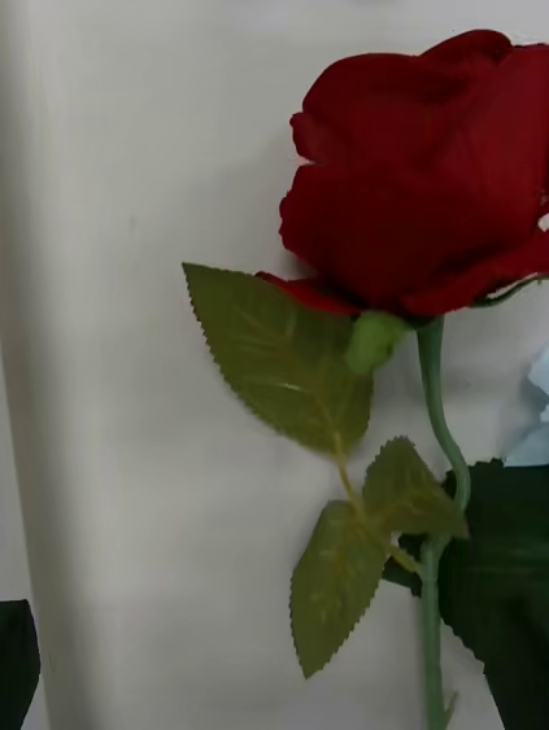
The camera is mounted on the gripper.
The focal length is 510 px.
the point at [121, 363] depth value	16.3 cm
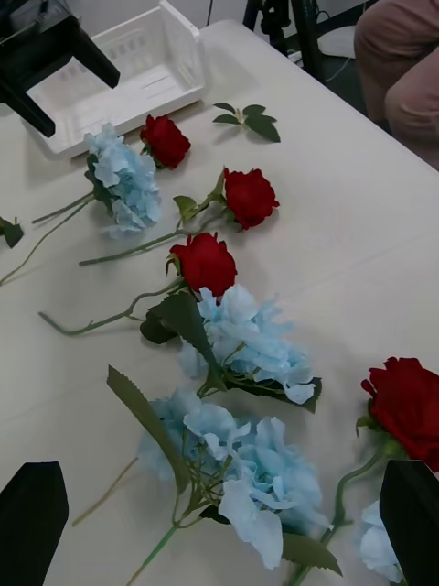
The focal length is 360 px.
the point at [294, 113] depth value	64.3 cm
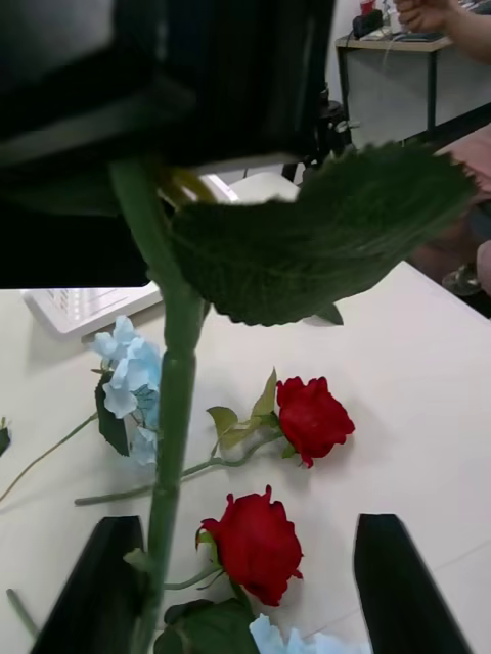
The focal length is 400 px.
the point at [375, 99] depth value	227.5 cm
